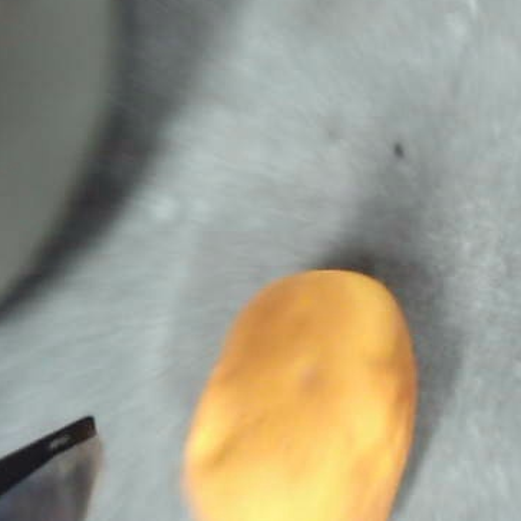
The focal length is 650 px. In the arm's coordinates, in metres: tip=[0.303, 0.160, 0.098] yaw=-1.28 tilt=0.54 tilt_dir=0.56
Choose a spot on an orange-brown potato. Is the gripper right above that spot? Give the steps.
Orange-brown potato: pixel (299, 439)
Going straight down, the gripper lands at: (342, 430)
Gap right in the picture ≈ -0.011 m
Gap up in the picture ≈ -0.003 m
Picture right, in the arm's axes = (cos(yaw), sin(yaw)) = (cos(-1.28), sin(-1.28)) = (0.287, -0.958)
Picture up, in the arm's axes = (-sin(yaw), cos(yaw)) = (0.958, 0.287)
Move = gap right × picture right + gap up × picture up = -0.011 × (0.287, -0.958) + (-0.003) × (0.958, 0.287) = (-0.006, 0.010) m
Target = tip + move = (0.303, 0.160) + (-0.006, 0.010) = (0.297, 0.170) m
Length of the move = √((-0.006)² + 0.010²) = 0.012 m
Lined up (within 0.02 m)? 0.012 < 0.02, so yes
